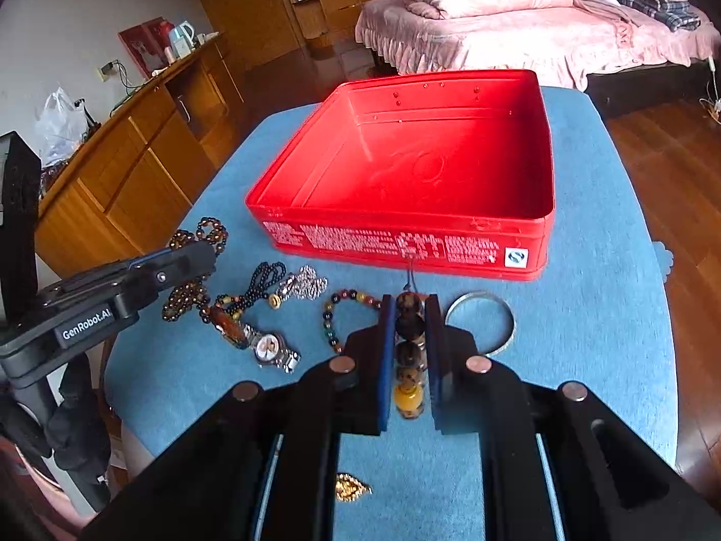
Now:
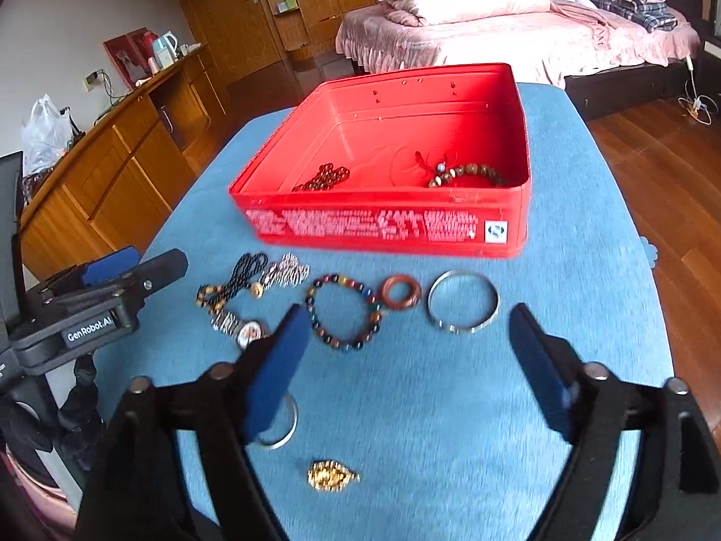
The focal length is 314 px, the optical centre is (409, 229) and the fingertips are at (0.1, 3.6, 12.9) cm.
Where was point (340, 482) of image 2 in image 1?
[353, 493]
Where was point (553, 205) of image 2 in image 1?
[574, 224]
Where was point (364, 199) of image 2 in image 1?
[384, 220]
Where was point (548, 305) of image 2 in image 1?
[563, 331]
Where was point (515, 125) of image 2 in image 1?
[540, 141]
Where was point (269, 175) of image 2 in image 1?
[287, 180]
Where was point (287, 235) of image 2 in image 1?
[305, 247]
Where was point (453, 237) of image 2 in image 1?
[473, 259]
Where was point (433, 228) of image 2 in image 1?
[453, 251]
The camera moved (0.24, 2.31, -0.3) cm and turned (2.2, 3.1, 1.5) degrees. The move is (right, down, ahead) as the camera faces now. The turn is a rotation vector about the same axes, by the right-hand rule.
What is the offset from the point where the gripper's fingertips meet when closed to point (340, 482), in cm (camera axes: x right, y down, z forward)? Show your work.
In image 1: (353, 493)
Lens distortion: too large to triangulate
Depth ≈ 13.6 cm
Right of the camera ≈ -4.0 cm
Down from the camera ≈ 14.8 cm
Offset = (right, down, depth) - fingertips = (-4.0, 14.8, 13.6) - (0.1, 3.6, 12.9) = (-4.1, 11.2, 0.7) cm
Between the fingers? no
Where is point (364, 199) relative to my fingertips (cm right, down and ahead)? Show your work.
In image 1: (384, 220)
Lens distortion: small
With the camera's turn undone = (384, 220) rotated by (-2.2, -3.1, -1.5) degrees = (367, 233)
Shift in y = 233 - 199 = 34 px
Pixels from centre = 233 - 229 = 4 px
Depth = (focal length * move down - pixels from centre * move ahead) / shift = (314 * 2.31 - 4 * (-0.3)) / 34 = (725.34 - (-1.2)) / 34 = 726.54 / 34 = 21.4 cm
Right of the camera = (x - centre x) * depth / focal length = (364 - 409) * 21.4 / 314 = -3.1 cm
Down from the camera = (y - centre y) * depth / focal length = (199 - 229) * 21.4 / 314 = -2.0 cm
Offset = (right, down, depth) - fingertips = (-3.1, -2.0, 21.4) - (0.1, 3.6, 12.9) = (-3.2, -5.6, 8.5) cm
Between the fingers? no
